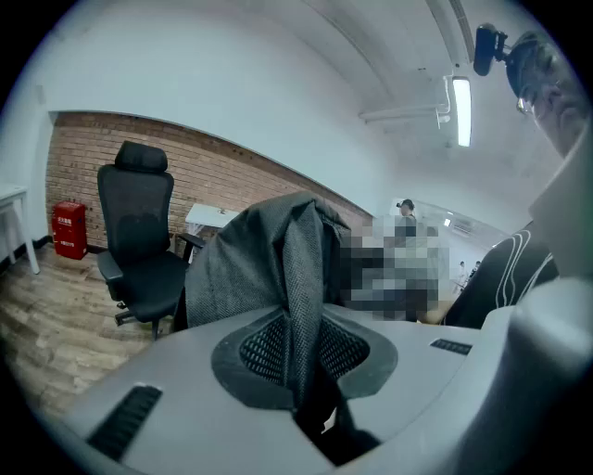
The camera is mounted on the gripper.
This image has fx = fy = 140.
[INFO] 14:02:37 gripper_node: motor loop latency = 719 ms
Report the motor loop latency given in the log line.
719 ms
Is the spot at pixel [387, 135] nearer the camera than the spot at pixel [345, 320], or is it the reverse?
It looks like the spot at pixel [345, 320] is nearer.
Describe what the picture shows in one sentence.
A fisheye view of a room with a dark grey fabric item in front of the camera, a black office chair, a red box on the wooden floor, a brick-patterned lower wall, and people on the right side, with part of the scene pixelated.
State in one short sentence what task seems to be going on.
A dark grey fabric item appears to be being handled by the gripper.
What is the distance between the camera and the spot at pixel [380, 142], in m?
That's 2.17 m.
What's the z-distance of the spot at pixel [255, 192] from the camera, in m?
About 1.54 m from the camera.
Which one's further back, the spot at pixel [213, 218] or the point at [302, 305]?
Looks like the spot at pixel [213, 218].
